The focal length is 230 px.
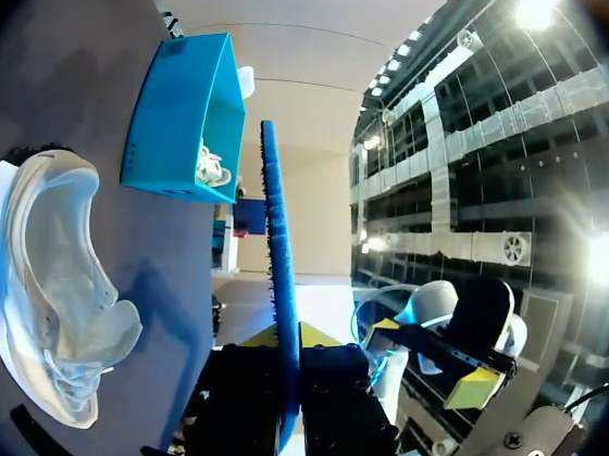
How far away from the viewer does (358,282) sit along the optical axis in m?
7.523

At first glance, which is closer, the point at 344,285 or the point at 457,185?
the point at 344,285

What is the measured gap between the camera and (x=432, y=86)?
4.525 meters

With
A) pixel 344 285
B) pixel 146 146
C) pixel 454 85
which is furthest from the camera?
pixel 454 85

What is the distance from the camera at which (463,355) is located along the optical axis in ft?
0.527

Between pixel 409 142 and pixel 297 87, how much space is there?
4885 mm

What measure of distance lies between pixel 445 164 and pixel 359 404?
5853mm

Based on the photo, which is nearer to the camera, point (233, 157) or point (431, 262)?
point (233, 157)

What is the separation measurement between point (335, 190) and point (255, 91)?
1448 millimetres

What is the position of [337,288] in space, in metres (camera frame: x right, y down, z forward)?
(0.324, 0.581, 2.157)

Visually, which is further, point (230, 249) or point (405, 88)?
point (405, 88)

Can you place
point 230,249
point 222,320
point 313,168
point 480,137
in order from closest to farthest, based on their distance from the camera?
point 230,249 < point 222,320 < point 313,168 < point 480,137

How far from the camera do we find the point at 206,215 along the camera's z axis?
811mm

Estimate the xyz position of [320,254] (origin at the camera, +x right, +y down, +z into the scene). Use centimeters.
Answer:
(16.8, 28.2, 242.5)

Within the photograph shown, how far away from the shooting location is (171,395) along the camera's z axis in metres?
0.410

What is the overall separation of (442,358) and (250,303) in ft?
6.808

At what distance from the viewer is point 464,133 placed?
391.4cm

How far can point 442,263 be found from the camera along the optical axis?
4816 mm

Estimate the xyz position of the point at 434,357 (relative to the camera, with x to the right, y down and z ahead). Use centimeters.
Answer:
(13.6, 13.2, 18.1)

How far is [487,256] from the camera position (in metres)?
3.543

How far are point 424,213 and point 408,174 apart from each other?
122.0 cm

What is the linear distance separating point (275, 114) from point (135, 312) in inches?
102.91

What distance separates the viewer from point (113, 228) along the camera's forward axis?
26.8cm
